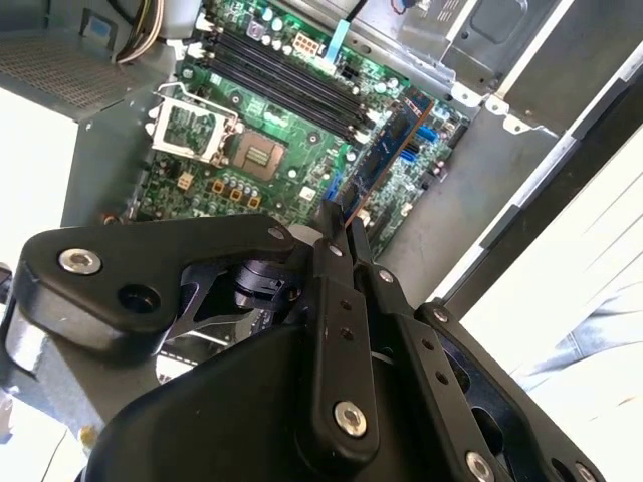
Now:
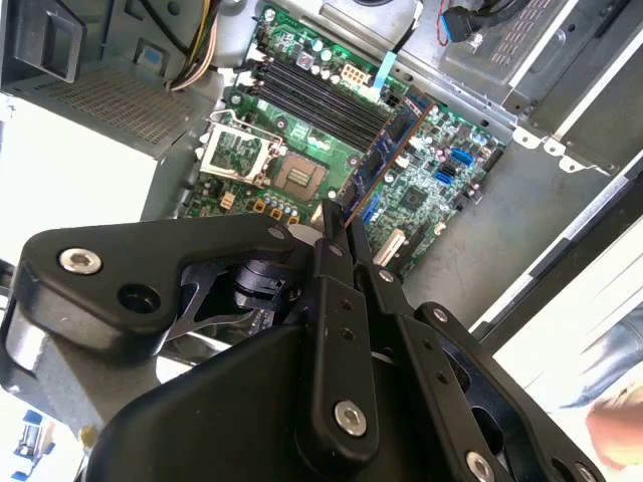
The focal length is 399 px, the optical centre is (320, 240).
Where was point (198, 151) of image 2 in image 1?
[148, 126]
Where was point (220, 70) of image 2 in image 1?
[169, 42]
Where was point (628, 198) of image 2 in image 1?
[576, 158]
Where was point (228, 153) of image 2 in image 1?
[183, 130]
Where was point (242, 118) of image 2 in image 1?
[195, 93]
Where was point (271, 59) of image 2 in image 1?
[220, 29]
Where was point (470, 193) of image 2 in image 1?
[435, 171]
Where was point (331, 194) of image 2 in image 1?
[291, 173]
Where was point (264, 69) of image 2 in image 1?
[213, 40]
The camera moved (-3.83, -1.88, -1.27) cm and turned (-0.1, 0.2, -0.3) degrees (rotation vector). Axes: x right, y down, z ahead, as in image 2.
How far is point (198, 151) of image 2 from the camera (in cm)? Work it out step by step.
Match in image 1: (148, 126)
Lens distortion: small
Without the rotation = (148, 126) rotated by (0.1, -0.2, 0.3) degrees = (147, 124)
Shift in x = 147 - 198 = -51 px
Pixels from centre = 147 - 320 = -173 px
Depth = (focal length * move right - pixels from centre * move ahead) / shift = (399 * (-3.83) - (-173) * (-1.27)) / (-51) = (-1528.17 - 219.71) / (-51) = -1747.88 / (-51) = 34.3 cm
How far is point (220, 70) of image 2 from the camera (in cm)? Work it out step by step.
Match in image 1: (169, 42)
Lens distortion: small
Without the rotation = (169, 42) rotated by (0.1, -0.2, 0.3) degrees = (168, 40)
Shift in x = 168 - 220 = -52 px
Pixels from centre = 168 - 320 = -152 px
Depth = (focal length * move right - pixels from centre * move ahead) / shift = (399 * (-3.83) - (-152) * (-1.27)) / (-52) = (-1528.17 - 193.04) / (-52) = -1721.21 / (-52) = 33.1 cm
